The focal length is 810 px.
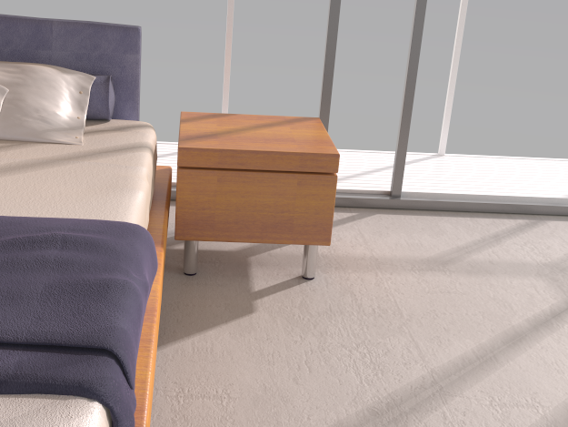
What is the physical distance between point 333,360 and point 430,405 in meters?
0.37

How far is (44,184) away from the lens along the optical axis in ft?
8.37

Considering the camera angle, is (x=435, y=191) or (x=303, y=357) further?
(x=435, y=191)

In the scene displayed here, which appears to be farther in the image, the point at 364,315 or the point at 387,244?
the point at 387,244

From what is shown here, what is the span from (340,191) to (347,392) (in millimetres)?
1779

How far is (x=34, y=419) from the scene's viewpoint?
143cm

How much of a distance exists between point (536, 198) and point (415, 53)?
3.49 feet

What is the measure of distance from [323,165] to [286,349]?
739 millimetres

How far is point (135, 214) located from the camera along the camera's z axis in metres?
2.43

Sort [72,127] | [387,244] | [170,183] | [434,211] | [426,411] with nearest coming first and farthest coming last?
1. [426,411]
2. [72,127]
3. [170,183]
4. [387,244]
5. [434,211]

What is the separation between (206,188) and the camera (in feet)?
10.3

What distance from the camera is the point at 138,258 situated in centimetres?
209

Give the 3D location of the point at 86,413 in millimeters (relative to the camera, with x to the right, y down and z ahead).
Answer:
(-364, 369, 1478)

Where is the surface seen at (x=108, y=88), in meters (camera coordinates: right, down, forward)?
(-0.72, -0.51, 3.24)

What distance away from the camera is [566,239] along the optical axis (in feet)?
13.3

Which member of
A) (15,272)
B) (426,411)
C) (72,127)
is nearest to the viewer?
(15,272)

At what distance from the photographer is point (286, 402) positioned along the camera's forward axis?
2.54m

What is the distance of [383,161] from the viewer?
4.78 metres

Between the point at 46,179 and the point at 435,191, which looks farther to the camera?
the point at 435,191

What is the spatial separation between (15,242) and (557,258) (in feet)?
8.68

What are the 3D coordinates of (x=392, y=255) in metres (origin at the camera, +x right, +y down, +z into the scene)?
(0.49, 0.19, 3.69)

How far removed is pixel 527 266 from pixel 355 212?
0.89 m

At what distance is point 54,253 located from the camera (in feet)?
6.51
